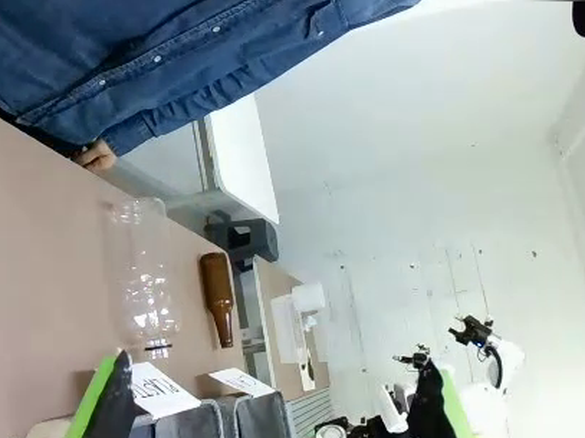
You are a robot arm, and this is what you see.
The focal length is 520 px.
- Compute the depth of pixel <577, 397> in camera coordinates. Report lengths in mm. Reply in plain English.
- In this image, the depth of pixel <577, 397> is roughly 2809 millimetres.
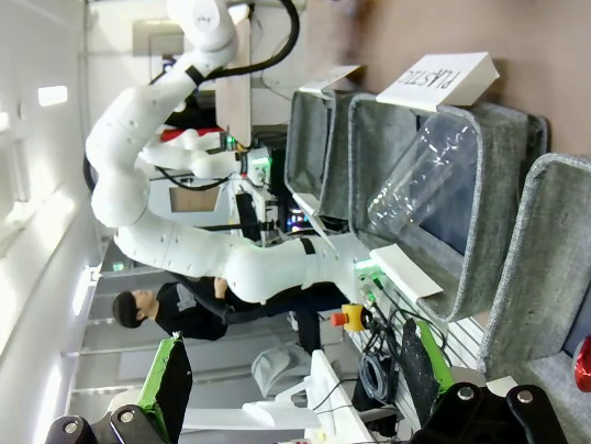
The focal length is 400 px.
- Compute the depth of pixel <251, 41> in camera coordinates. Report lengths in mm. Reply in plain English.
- In this image, the depth of pixel <251, 41> is roughly 1716 millimetres.
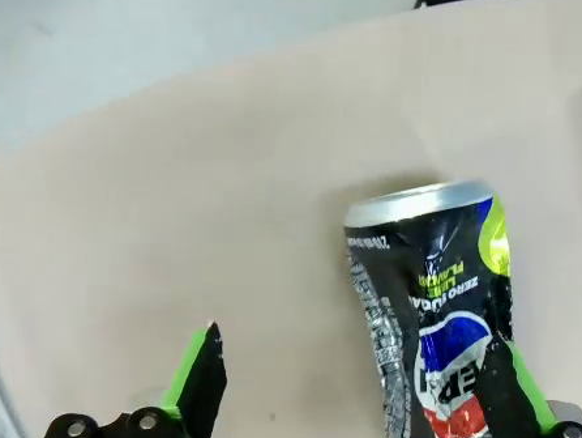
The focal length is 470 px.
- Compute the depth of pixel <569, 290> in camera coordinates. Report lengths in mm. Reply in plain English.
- In this image, the depth of pixel <569, 290> is roughly 181 millimetres.
